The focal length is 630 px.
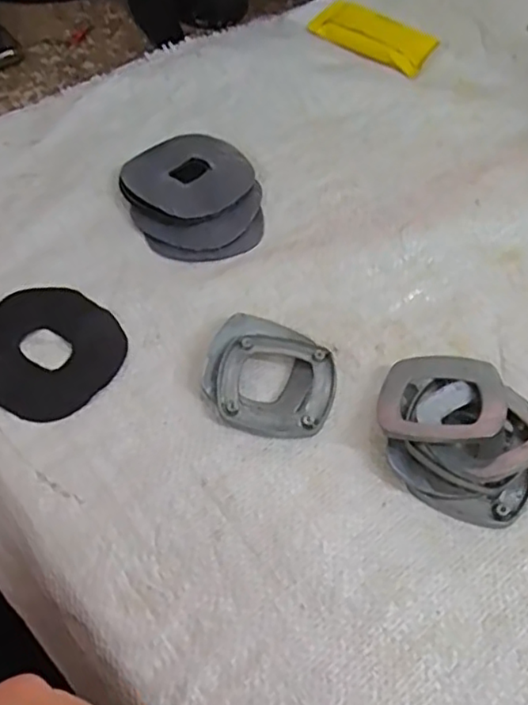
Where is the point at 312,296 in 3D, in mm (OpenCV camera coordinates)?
(29, -34, 381)

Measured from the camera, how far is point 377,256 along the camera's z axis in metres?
0.394

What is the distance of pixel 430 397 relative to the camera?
0.324 meters

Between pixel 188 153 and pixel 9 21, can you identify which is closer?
pixel 188 153

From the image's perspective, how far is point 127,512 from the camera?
0.994ft

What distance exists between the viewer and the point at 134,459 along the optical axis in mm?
317

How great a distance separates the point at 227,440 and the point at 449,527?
0.387ft

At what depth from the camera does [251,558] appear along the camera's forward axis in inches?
11.62

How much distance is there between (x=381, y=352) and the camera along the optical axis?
36.3 centimetres

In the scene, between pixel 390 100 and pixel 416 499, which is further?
pixel 390 100

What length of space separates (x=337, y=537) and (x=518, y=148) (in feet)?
1.053

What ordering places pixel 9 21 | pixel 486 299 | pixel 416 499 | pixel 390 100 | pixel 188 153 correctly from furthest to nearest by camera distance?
1. pixel 9 21
2. pixel 390 100
3. pixel 188 153
4. pixel 486 299
5. pixel 416 499

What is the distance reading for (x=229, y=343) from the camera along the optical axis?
0.348 meters

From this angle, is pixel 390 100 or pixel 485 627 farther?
pixel 390 100

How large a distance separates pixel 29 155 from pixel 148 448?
244mm

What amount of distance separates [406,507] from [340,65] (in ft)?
1.199

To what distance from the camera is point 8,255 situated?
38.7 centimetres

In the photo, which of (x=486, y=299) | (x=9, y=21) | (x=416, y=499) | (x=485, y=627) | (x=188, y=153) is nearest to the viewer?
(x=485, y=627)

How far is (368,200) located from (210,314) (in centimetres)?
14.3

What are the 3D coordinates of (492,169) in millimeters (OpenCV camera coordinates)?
(160, -128, 445)

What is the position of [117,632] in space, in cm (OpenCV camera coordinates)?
(-6.4, 12.3, 27.5)

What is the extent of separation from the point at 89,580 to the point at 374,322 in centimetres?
20.9

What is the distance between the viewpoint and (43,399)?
1.092 ft
